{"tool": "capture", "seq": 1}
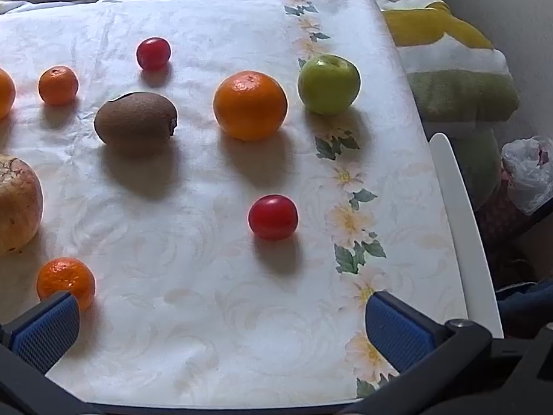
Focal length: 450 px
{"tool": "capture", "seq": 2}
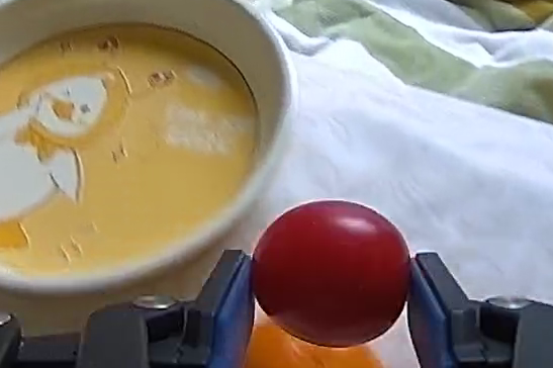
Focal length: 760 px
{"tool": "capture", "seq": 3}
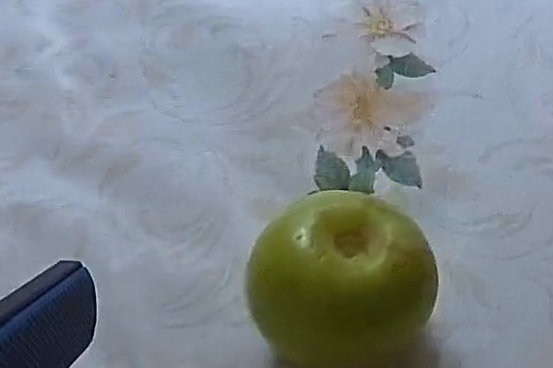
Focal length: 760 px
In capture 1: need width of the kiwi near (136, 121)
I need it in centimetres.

6.3

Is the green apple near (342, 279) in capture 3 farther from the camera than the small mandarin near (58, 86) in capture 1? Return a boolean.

false

